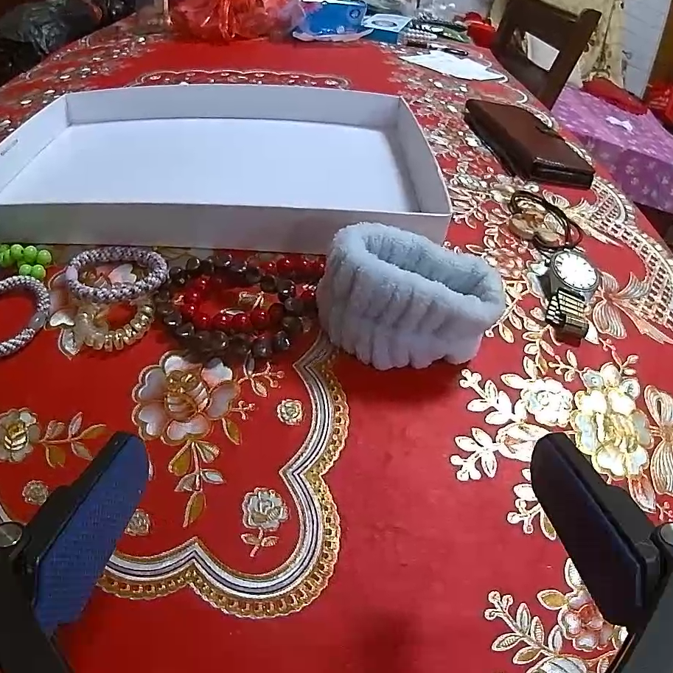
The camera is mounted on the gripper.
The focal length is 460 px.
### If this photo were flipped left-to-right, would the wristwatch appear to the right or left of the grey fluffy scrunchie?
Left

### In a re-render with exponential distance fog, which would show weaker contrast, the dark wallet or the wristwatch?
The dark wallet

### Moving your eyes upward from the bottom of the picture, which do you hit first: the dark wallet or the wristwatch?
The wristwatch

### If you covered the right half of this photo with your hand, would most of the shallow white tray at (211, 220) still be visible?
Yes

### If I put my fingers on the right side of the dark wallet, from the camera's view, are they between the dark wallet and the grey fluffy scrunchie?
No

### A time-of-flight sensor at the camera times light round trips. Which gives the shorter round trip: the dark wallet or the grey fluffy scrunchie?
The grey fluffy scrunchie

